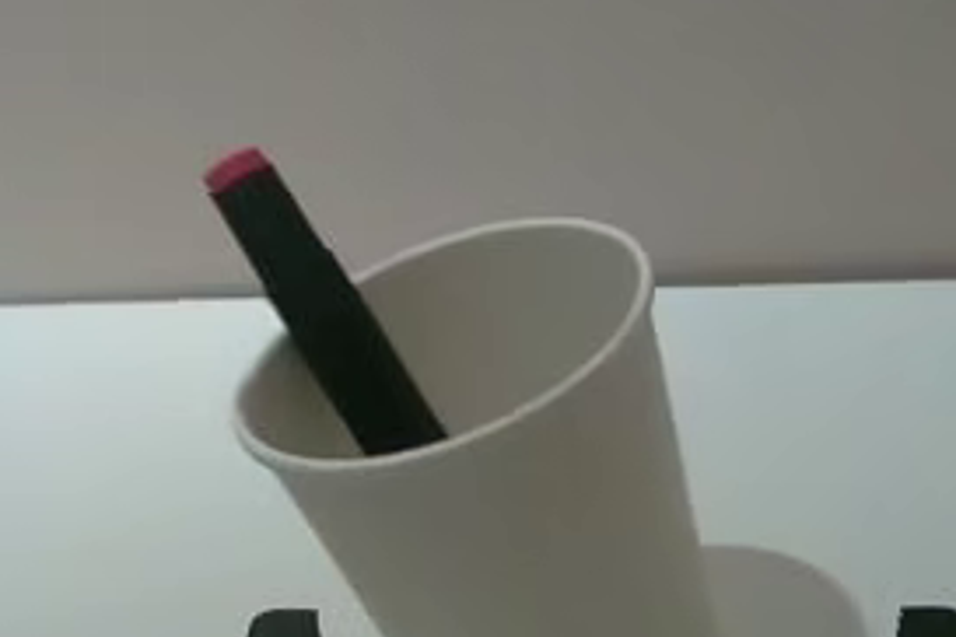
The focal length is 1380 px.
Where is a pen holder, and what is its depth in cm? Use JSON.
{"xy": [499, 523], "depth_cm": 24.9}
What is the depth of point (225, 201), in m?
0.290
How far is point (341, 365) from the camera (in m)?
0.290
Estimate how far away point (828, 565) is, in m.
0.351
